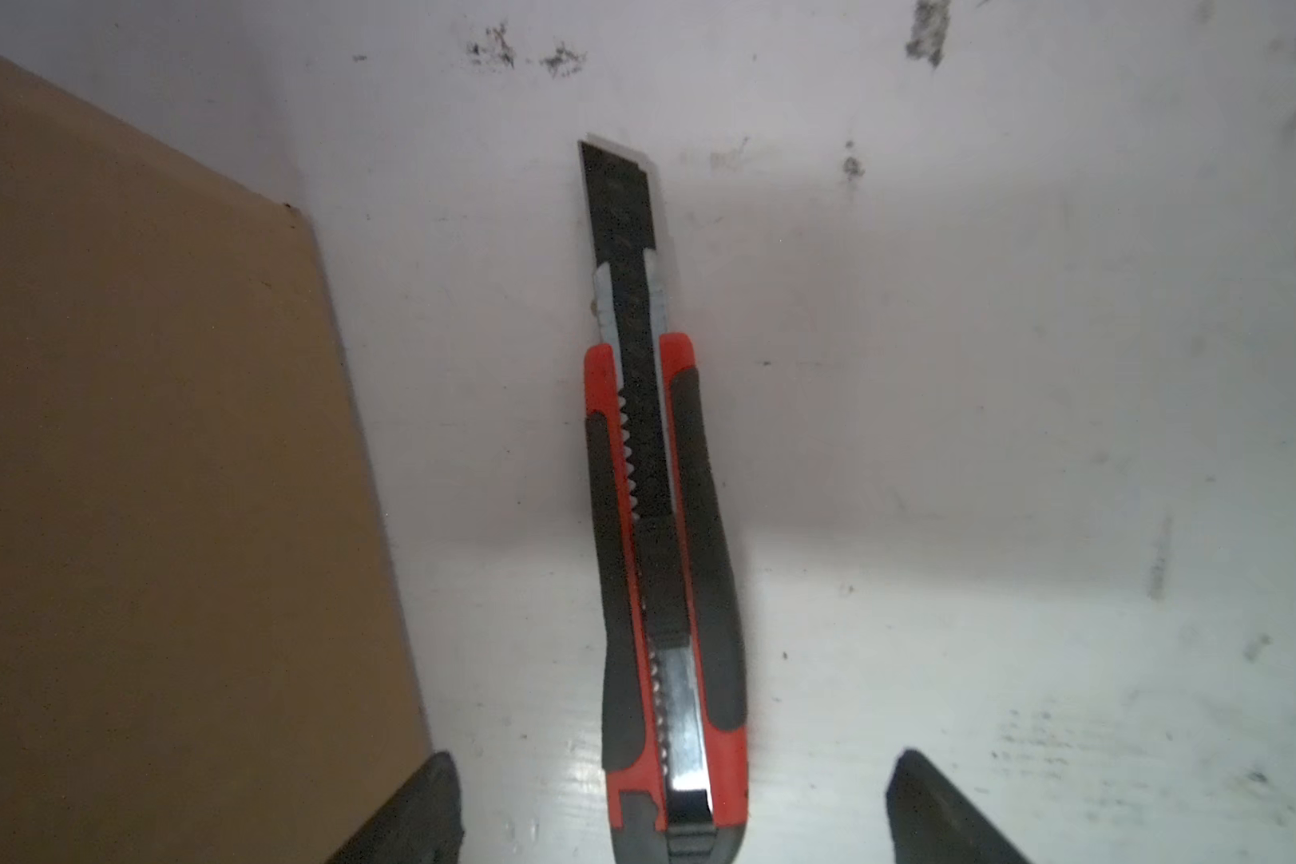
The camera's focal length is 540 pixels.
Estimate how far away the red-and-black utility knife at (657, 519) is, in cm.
14.1
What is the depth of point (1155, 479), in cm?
14.5
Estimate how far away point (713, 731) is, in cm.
13.9
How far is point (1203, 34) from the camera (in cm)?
13.8
